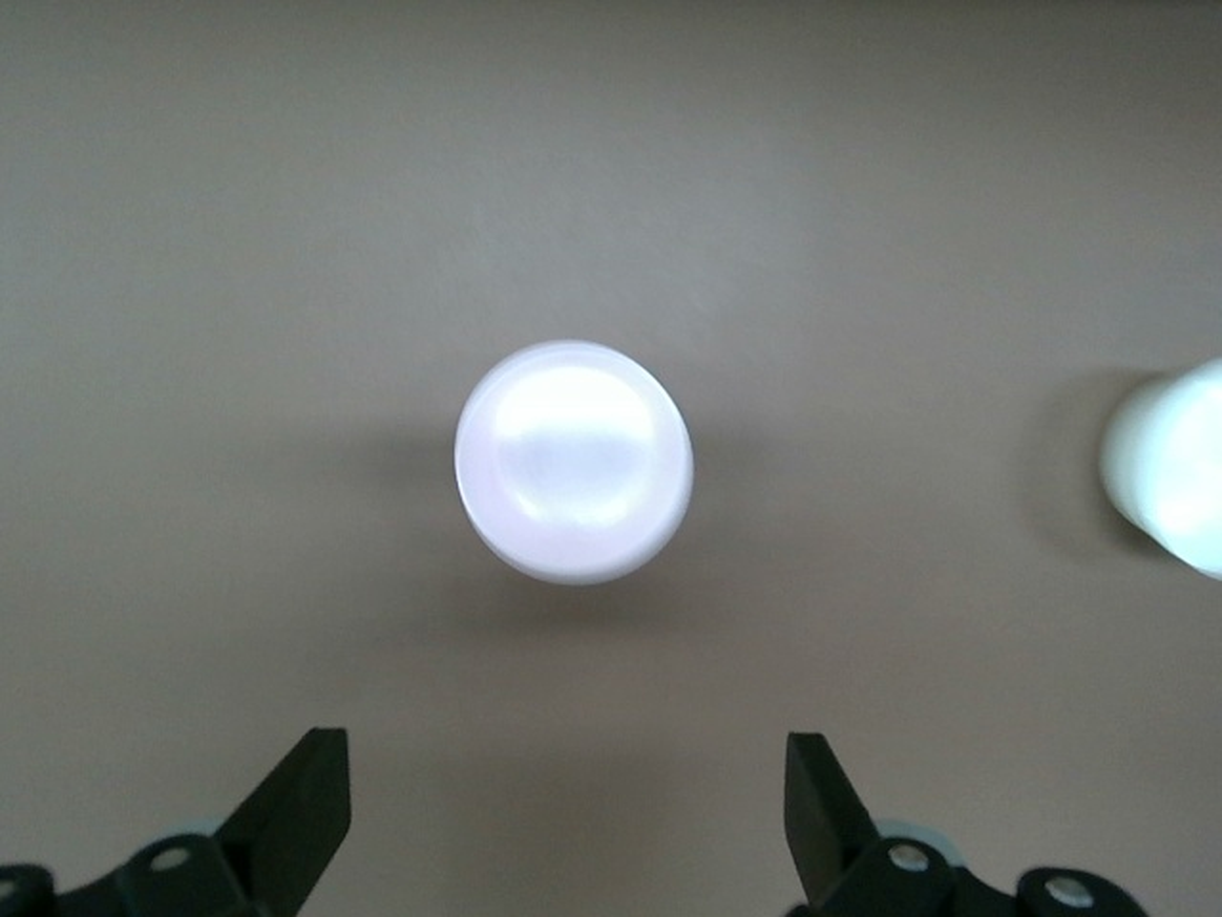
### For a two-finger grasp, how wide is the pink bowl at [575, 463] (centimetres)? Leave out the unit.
12.9

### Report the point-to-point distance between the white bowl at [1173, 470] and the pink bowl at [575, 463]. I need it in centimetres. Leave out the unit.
32.7

